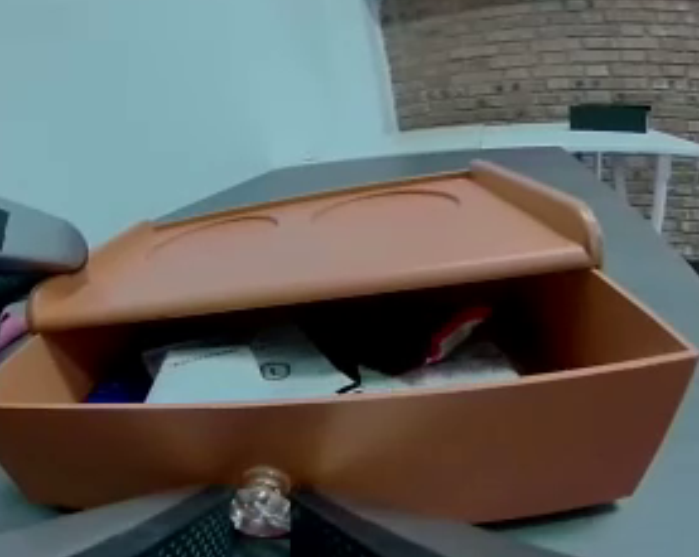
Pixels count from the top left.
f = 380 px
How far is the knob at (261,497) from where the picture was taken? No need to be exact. 9 cm
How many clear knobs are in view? There is one clear knob in view.
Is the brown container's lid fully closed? No, the lid is not fully closed.
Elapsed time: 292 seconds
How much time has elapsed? 292 seconds have elapsed.
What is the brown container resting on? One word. Table
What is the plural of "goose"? The plural of "goose" is "geese".
